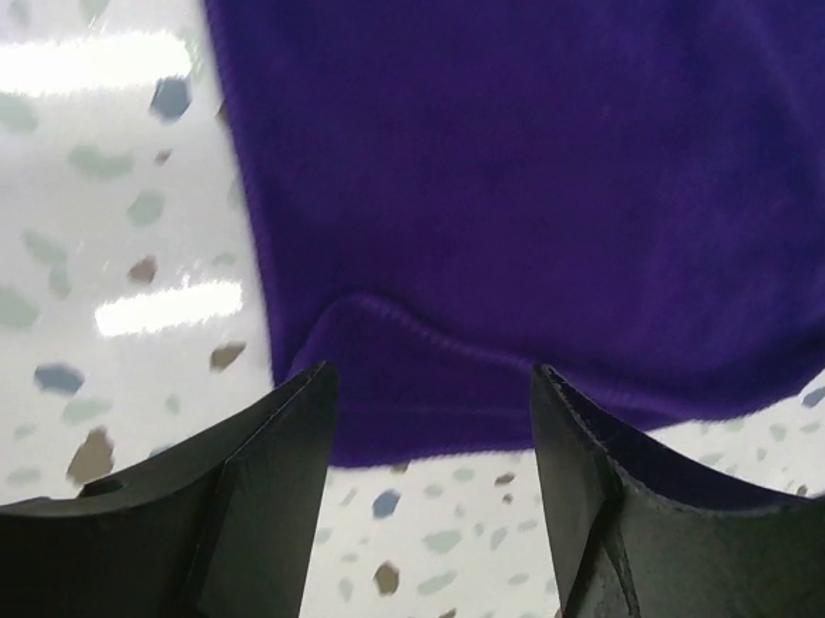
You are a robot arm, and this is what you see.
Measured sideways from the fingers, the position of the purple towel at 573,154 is 56 mm right.
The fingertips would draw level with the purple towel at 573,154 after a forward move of 115 mm.
